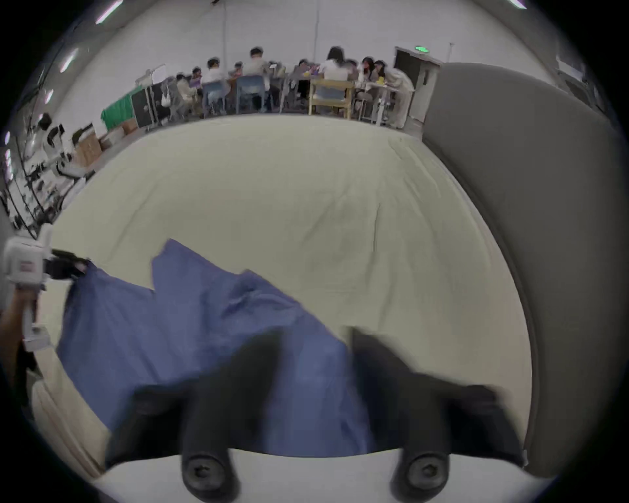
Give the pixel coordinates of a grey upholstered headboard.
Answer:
[531, 210]

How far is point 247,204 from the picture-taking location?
33.4 centimetres

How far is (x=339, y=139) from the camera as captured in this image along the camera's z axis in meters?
0.595

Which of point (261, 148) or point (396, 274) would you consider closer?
point (396, 274)

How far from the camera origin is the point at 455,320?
218mm

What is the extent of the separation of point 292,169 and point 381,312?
36.8cm

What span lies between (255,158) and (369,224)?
1.184ft

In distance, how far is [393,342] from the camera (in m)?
0.202

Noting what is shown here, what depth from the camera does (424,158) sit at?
0.591 metres

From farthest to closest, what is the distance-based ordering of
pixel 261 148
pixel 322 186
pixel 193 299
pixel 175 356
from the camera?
pixel 261 148 > pixel 322 186 > pixel 193 299 > pixel 175 356

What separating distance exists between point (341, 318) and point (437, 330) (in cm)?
14.2

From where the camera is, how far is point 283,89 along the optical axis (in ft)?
7.359

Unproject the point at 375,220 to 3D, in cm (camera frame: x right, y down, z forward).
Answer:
(11.3, -5.9, 33.1)

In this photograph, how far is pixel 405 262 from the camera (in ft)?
0.911

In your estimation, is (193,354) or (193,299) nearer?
(193,354)

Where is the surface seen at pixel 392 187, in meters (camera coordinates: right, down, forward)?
(0.191, -0.157, 0.412)

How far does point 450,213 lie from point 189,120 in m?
4.375

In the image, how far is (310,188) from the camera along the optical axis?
1.232ft
